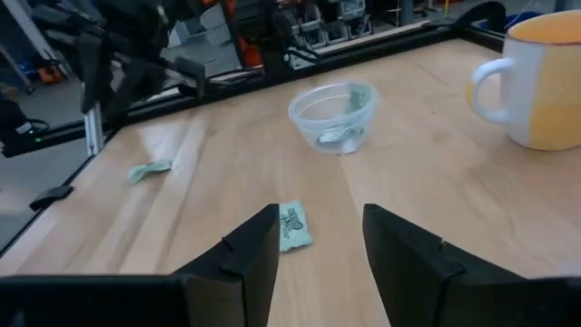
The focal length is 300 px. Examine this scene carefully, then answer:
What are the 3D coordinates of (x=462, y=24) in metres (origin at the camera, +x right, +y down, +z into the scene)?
(0.332, -0.273, 0.569)

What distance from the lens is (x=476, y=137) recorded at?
31.6 centimetres

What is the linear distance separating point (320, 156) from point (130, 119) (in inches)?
18.55

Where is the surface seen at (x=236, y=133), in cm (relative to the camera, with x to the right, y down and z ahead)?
(-8.6, -5.0, 46.9)

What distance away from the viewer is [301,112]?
0.379 metres

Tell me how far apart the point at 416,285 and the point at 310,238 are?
0.630ft

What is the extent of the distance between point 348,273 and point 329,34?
228.5 cm

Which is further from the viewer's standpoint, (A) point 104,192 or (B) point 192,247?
(A) point 104,192

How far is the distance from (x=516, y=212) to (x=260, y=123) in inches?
13.71

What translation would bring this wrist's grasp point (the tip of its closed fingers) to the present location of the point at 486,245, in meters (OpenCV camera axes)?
(0.133, 0.040, 0.107)

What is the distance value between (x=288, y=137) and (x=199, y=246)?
0.195 metres

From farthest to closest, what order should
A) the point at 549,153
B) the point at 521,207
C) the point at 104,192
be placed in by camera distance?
the point at 104,192
the point at 549,153
the point at 521,207

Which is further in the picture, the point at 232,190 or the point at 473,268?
the point at 232,190

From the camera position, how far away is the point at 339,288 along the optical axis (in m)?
0.218

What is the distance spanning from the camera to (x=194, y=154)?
0.446 metres

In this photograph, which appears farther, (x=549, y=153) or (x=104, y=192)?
(x=104, y=192)

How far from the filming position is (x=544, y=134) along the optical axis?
263mm

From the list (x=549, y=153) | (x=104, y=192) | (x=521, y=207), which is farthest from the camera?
(x=104, y=192)

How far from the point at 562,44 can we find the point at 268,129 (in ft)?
1.101

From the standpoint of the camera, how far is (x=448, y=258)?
0.066m

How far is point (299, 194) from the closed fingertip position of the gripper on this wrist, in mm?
204

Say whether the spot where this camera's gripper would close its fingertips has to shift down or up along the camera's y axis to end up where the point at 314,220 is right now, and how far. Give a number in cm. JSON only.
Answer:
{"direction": "down", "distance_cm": 3.2}

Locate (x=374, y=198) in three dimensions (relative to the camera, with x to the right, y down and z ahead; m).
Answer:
(0.079, 0.031, 0.282)

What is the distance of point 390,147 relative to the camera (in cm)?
34.0

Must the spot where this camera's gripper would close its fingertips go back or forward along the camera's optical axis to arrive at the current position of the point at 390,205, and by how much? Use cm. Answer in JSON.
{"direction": "forward", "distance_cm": 16.1}

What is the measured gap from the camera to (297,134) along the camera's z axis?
1.375ft

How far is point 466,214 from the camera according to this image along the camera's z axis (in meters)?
0.242
